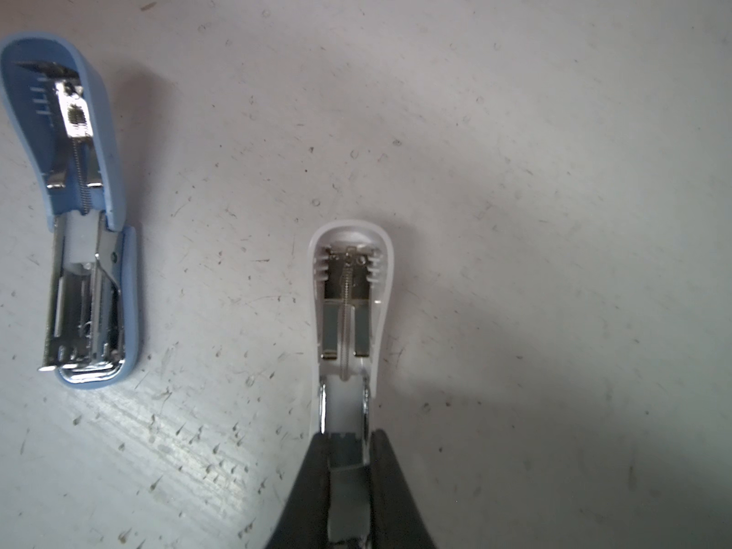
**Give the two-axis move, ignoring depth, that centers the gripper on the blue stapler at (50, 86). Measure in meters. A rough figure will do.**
Left 0.10 metres, then up 0.09 metres

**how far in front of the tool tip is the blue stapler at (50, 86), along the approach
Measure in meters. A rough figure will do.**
About 0.06 metres

